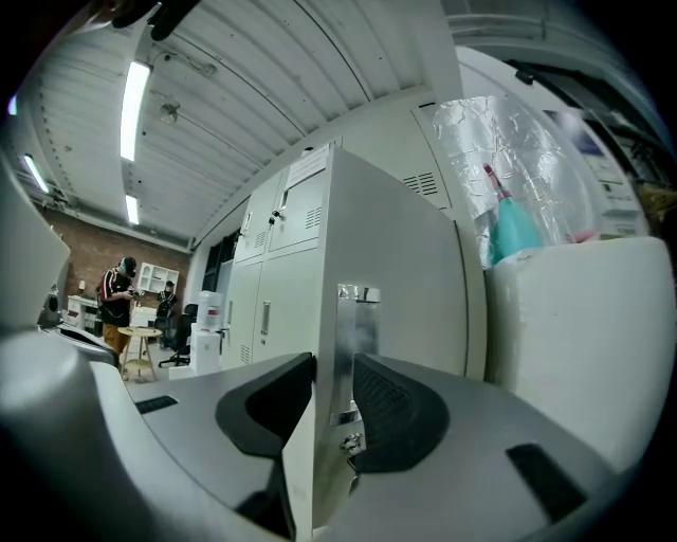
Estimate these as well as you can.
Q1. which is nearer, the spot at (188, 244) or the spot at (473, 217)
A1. The spot at (473, 217).

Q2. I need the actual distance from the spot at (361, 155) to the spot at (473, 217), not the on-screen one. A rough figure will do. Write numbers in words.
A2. Three hundred sixty-five millimetres.

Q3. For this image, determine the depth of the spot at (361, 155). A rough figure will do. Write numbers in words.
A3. Four hundred twenty millimetres.

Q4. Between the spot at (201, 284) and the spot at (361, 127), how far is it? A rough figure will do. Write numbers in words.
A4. Four thousand four hundred three millimetres.

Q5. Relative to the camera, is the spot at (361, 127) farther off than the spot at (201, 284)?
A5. No.

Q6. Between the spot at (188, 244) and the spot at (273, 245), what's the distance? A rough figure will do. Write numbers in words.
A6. Four thousand eight hundred fifty-nine millimetres.

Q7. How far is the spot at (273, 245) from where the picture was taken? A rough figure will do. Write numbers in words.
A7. Five hundred fifty-four millimetres.

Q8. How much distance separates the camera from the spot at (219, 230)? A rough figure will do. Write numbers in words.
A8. Two thousand eight hundred ten millimetres.

